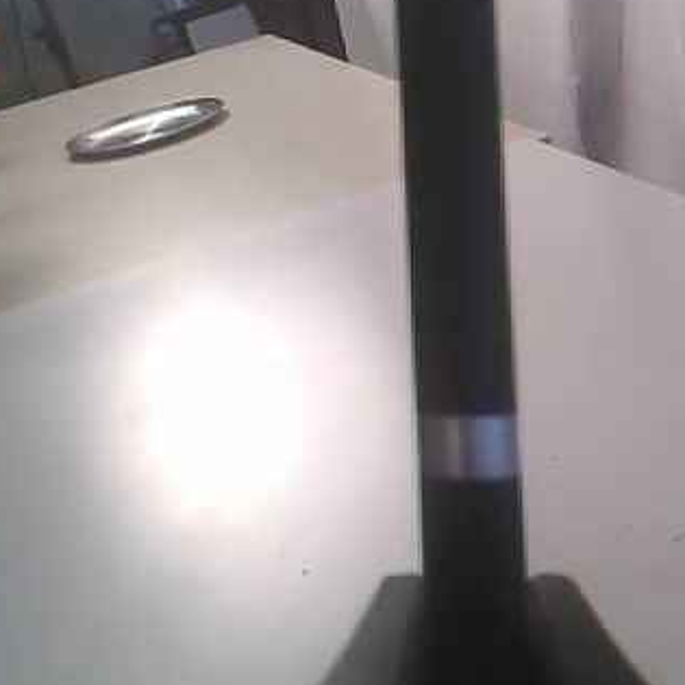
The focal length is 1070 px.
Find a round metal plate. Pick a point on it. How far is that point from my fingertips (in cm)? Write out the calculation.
Where the fingertips would meet: pixel (471, 674), depth ~ 12.0 cm
Round metal plate: pixel (151, 127), depth ~ 163.7 cm
Forward = object depth - fingertip depth = 163.7 - 12.0 = 151.7 cm
Right of the fingertips ~ -46.7 cm
Down from the fingertips ~ -40.8 cm
Distance = sqrt(forward**2 + right**2 + down**2) = sqrt(151.7**2 + (-46.7)**2 + (-40.8)**2) = 163.9 cm
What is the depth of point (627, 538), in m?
0.53
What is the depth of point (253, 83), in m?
1.87
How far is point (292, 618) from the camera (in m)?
0.54
